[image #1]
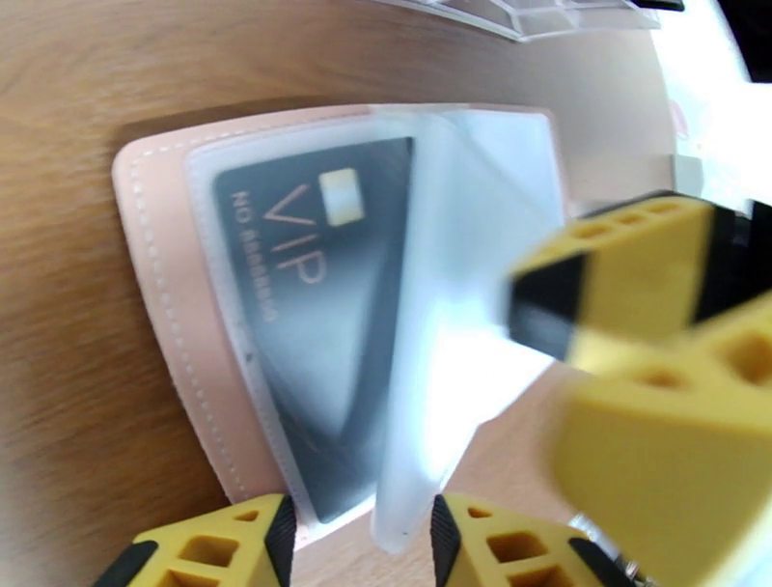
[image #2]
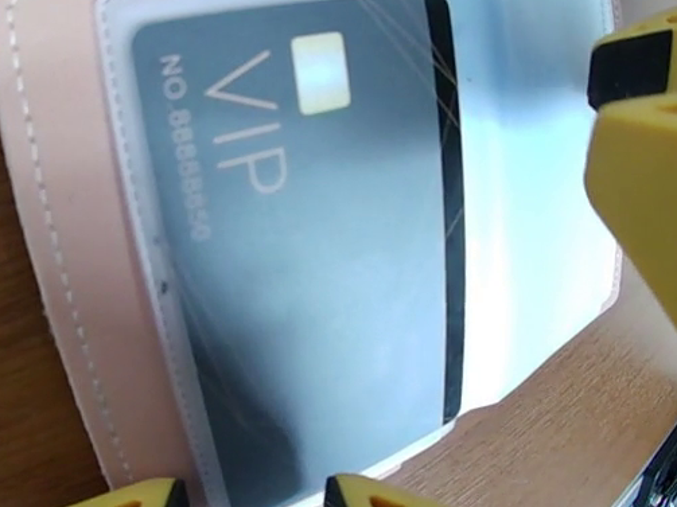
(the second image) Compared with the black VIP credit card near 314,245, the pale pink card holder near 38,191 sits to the left in the photo.
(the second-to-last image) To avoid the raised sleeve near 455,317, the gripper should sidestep left.
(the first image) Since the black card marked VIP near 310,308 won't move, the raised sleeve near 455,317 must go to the left in the image to meet it.
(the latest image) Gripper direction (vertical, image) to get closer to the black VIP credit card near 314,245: up.
